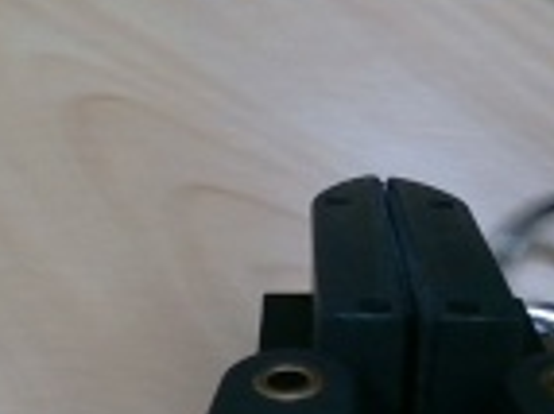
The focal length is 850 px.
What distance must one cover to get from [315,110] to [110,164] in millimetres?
38

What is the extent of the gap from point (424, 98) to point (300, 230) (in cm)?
3.5

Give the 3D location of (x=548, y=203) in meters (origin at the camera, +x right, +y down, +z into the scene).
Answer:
(0.045, -0.001, 0.138)

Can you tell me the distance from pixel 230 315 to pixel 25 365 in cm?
3.3

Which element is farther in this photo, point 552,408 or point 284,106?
point 284,106

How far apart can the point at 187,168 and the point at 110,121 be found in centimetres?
1.9

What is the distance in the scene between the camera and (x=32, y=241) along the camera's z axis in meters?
0.144

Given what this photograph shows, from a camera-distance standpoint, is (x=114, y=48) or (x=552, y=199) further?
(x=114, y=48)

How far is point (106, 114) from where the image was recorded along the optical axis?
157 millimetres

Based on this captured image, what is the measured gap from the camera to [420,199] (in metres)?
0.098

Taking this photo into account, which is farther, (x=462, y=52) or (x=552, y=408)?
(x=462, y=52)

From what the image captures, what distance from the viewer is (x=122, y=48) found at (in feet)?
0.540

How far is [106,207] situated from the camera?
147mm

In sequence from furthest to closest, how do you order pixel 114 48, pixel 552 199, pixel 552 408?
pixel 114 48 → pixel 552 199 → pixel 552 408

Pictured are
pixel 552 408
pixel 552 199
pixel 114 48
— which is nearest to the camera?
pixel 552 408

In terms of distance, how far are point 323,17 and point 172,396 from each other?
7.9 centimetres

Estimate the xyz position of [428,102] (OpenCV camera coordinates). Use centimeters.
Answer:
(2.7, -1.9, 15.1)

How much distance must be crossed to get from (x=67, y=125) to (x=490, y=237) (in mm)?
78

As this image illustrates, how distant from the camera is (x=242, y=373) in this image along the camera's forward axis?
0.073 m

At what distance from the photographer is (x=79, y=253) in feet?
0.467

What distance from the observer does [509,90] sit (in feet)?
0.494

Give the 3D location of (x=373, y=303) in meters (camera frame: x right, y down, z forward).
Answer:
(0.009, 0.009, 0.080)

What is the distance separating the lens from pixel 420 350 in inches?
3.08
